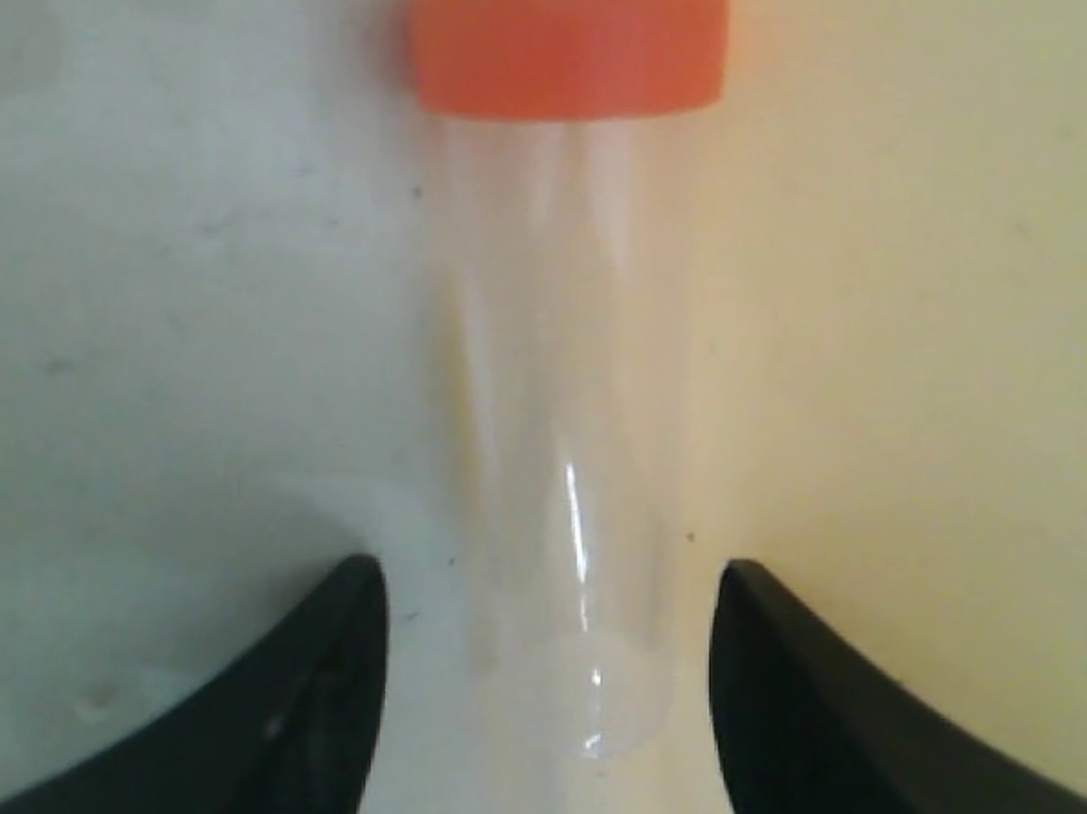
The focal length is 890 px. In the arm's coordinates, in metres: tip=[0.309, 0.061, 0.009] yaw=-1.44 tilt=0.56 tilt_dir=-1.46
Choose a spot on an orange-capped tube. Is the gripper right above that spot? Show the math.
Orange-capped tube: at (565, 442)
Spot straight below the gripper: (517, 583)
Error right in the picture ≈ 0.006 m
Error up in the picture ≈ 0.021 m
Picture right, in the arm's axes = (cos(yaw), sin(yaw)) = (cos(-1.44), sin(-1.44)) = (0.130, -0.991)
Picture up, in the arm's axes = (-sin(yaw), cos(yaw)) = (0.991, 0.130)
Move = error right · picture right + error up · picture up = 0.006 · (0.130, -0.991) + 0.021 · (0.991, 0.130) = (0.022, -0.003) m
Goal = tip + move = (0.309, 0.061) + (0.022, -0.003) = (0.331, 0.058) m
Length of the move = √(0.022² + (-0.003)²) = 0.022 m
Lined up (within 0.02 m)? 0.022 ≥ 0.02, so no
